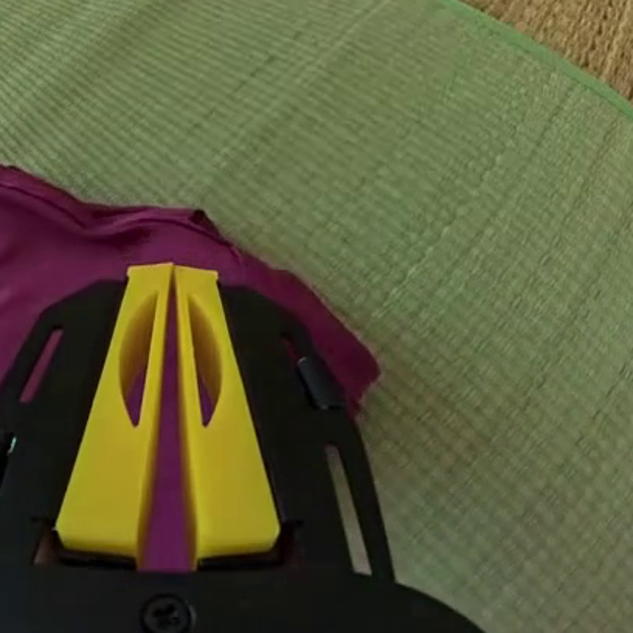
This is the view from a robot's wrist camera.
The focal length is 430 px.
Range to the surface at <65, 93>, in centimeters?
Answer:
About 27.3 centimeters.
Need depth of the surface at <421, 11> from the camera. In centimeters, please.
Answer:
About 28.5 centimeters from the camera.
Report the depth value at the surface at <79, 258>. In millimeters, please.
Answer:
The camera is 221 millimeters from the surface at <79, 258>.
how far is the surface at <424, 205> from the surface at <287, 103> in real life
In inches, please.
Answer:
I'd say 4.3 inches.
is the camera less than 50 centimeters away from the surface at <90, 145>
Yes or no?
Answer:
Yes
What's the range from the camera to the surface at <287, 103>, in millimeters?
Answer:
264 millimeters from the camera.
